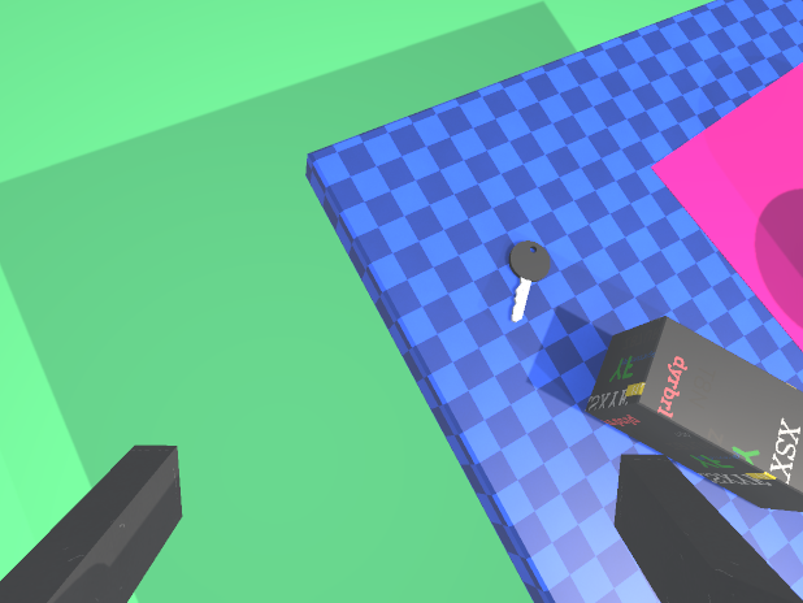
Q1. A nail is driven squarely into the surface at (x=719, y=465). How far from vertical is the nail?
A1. ~90°

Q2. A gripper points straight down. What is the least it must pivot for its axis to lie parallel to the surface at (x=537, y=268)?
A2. ~90°

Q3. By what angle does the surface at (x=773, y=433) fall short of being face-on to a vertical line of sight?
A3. ~0°

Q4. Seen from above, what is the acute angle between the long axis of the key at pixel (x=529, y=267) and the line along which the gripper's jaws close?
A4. ~90°

